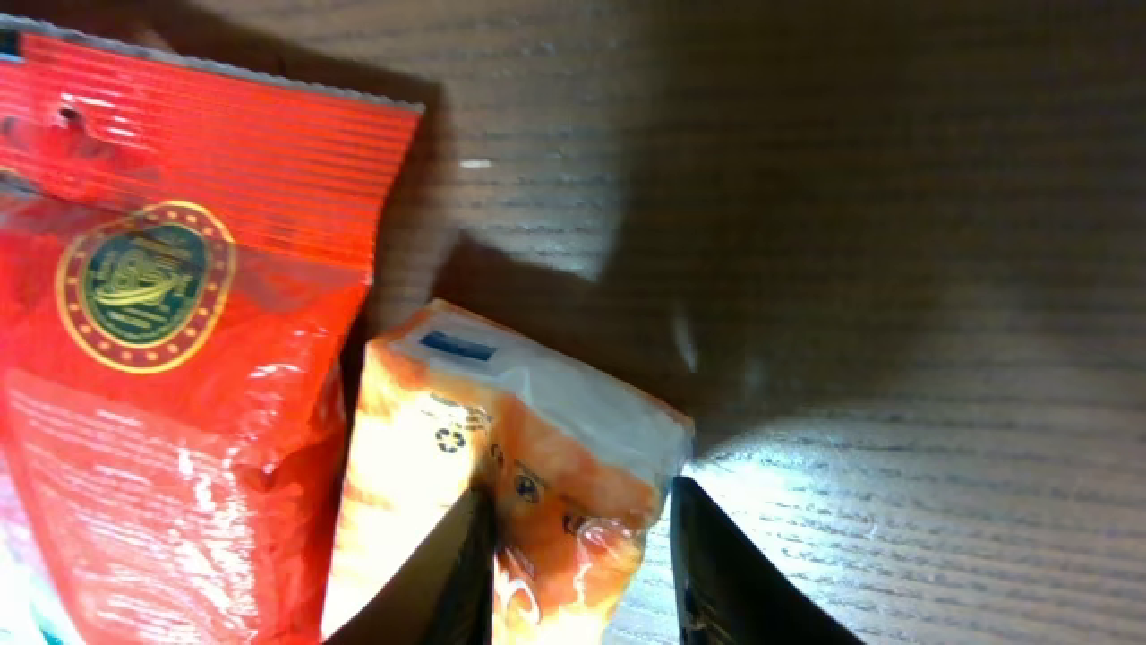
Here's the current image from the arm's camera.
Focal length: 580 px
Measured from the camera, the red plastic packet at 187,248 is 9.0 centimetres away.
